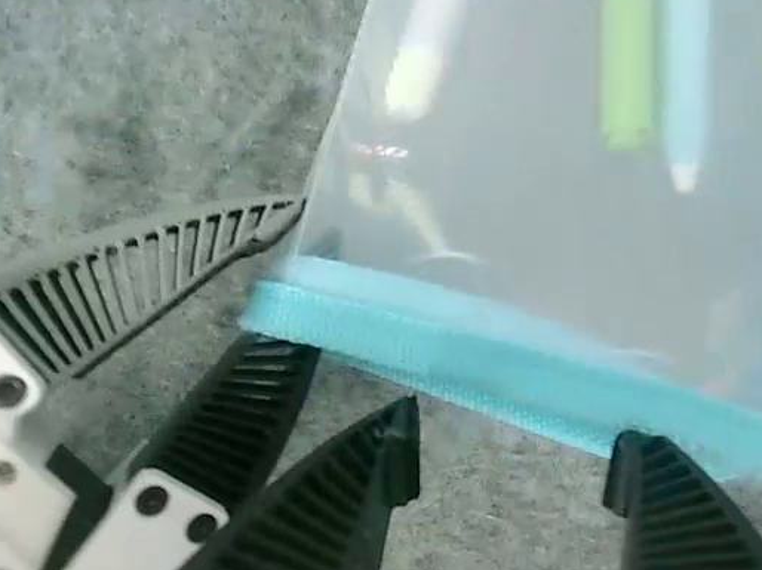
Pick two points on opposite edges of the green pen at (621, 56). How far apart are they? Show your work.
True span ≈ 1.7 cm
Opposite edges: (601, 56), (654, 56)
Apparent span = 654 - 601 = 53 px
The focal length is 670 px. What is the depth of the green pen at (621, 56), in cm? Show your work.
Distance from the camera = focal length * true span / apparent span = 670 * 1.7 / 53 = 21.5 cm
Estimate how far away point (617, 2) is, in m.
0.214
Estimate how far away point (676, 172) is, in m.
0.224
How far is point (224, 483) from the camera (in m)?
0.142
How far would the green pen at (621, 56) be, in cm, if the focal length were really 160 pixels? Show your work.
Distance from the camera = focal length * true span / apparent span = 160 * 1.7 / 53 = 5.1 cm
